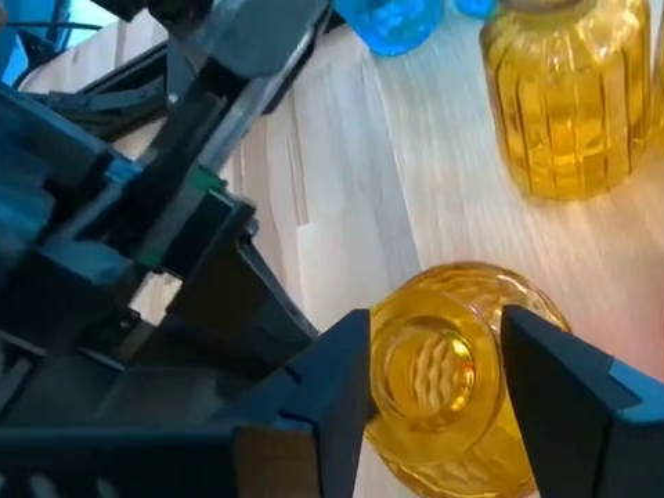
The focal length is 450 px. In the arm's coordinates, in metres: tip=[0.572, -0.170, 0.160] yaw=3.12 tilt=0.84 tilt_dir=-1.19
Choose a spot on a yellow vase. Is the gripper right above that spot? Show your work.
Yellow vase: at (444, 437)
Going straight down, the gripper lands at: (451, 334)
Error right in the picture ≈ -0.003 m
Error up in the picture ≈ -0.026 m
Picture right, in the arm's axes = (cos(yaw), sin(yaw)) = (cos(3.12), sin(3.12)) = (-1.000, 0.022)
Picture up, in the arm's axes = (-sin(yaw), cos(yaw)) = (-0.022, -1.000)
Move = error right × picture right + error up × picture up = -0.003 × (-1.000, 0.022) + (-0.026) × (-0.022, -1.000) = (0.004, 0.026) m
Goal = tip + move = (0.572, -0.170) + (0.004, 0.026) = (0.576, -0.144) m
Length of the move = √(0.004² + 0.026²) = 0.026 m
Lined up (within 0.02 m)? 0.026 ≥ 0.02, so no
